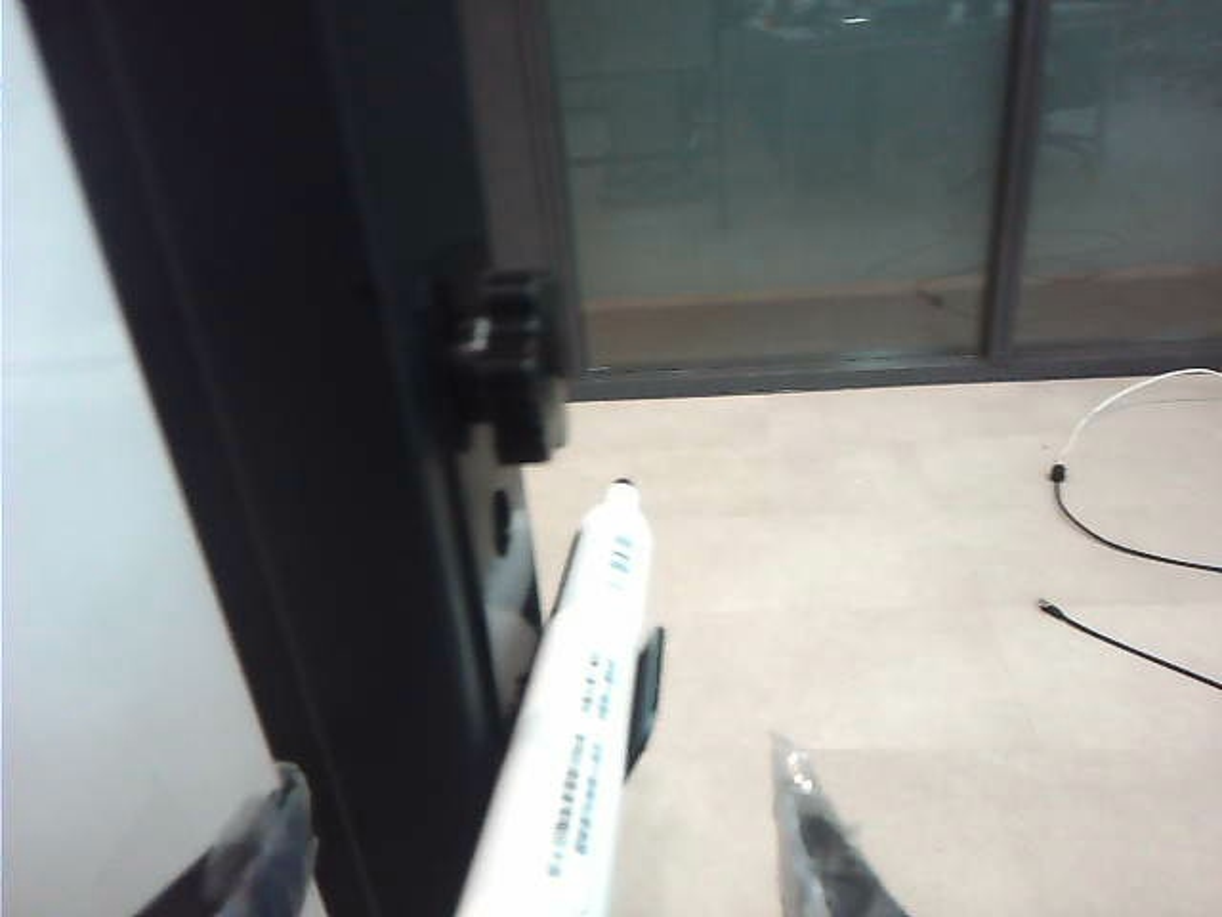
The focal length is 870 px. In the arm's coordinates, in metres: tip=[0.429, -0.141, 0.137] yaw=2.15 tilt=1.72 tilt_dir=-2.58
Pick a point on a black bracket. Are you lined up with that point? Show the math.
Black bracket: at (506, 383)
Spot straight below the gripper: (543, 812)
Offset right in the image ≈ 0.001 m
Offset up in the image ≈ 0.010 m
Image right, in the arm's axes = (cos(yaw), sin(yaw)) = (cos(2.15), sin(2.15)) = (-0.547, 0.837)
Image up, in the arm's axes = (-sin(yaw), cos(yaw)) = (-0.837, -0.547)
Move = offset right × image right + offset up × image up = 0.001 × (-0.547, 0.837) + 0.010 × (-0.837, -0.547) = (-0.009, -0.005) m
Target = tip + move = (0.429, -0.141) + (-0.009, -0.005) = (0.420, -0.146) m
Distance to move = √((-0.009)² + (-0.005)²) = 0.010 m
Lined up (within 0.02 m)? 0.010 < 0.02, so yes
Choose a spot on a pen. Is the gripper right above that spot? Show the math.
Pen: at (583, 709)
Spot straight below the gripper: (543, 812)
Offset right in the image ≈ 0.003 m
Offset up in the image ≈ 0.017 m
Image right, in the arm's axes = (cos(yaw), sin(yaw)) = (cos(2.15), sin(2.15)) = (-0.547, 0.837)
Image up, in the arm's axes = (-sin(yaw), cos(yaw)) = (-0.837, -0.547)
Move = offset right × image right + offset up × image up = 0.003 × (-0.547, 0.837) + 0.017 × (-0.837, -0.547) = (-0.016, -0.007) m
Target = tip + move = (0.429, -0.141) + (-0.016, -0.007) = (0.413, -0.148) m
Distance to move = √((-0.016)² + (-0.007)²) = 0.017 m
Lined up (within 0.02 m)? 0.017 < 0.02, so yes
